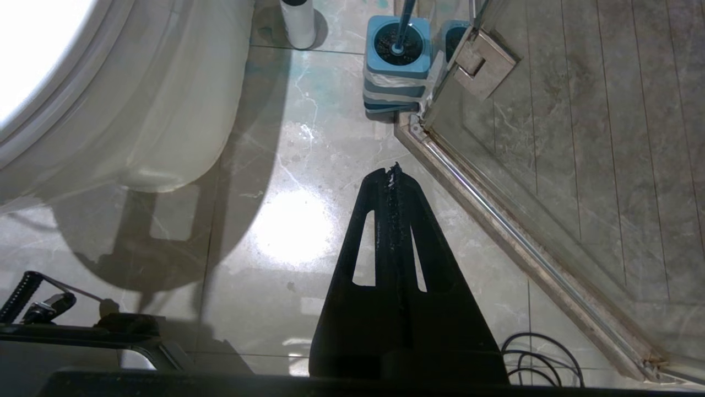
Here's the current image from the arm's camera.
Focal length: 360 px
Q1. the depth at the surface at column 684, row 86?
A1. Looks like 29.7 centimeters.

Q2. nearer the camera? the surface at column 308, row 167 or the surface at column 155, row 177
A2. Going with the surface at column 155, row 177.

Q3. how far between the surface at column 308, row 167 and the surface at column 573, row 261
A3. Estimated: 48.9 centimeters.

